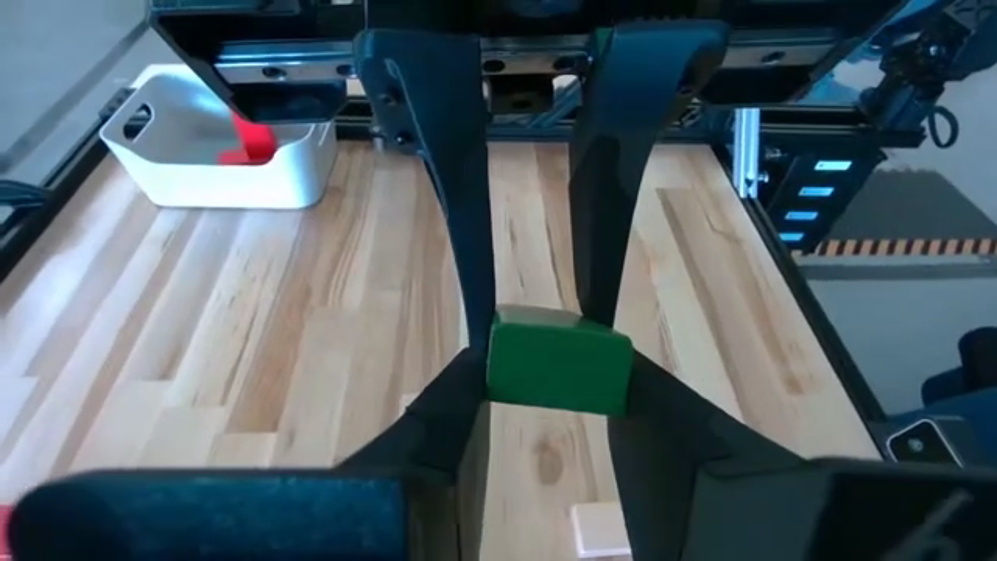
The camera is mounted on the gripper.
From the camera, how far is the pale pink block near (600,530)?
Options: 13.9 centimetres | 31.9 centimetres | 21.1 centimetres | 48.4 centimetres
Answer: 31.9 centimetres
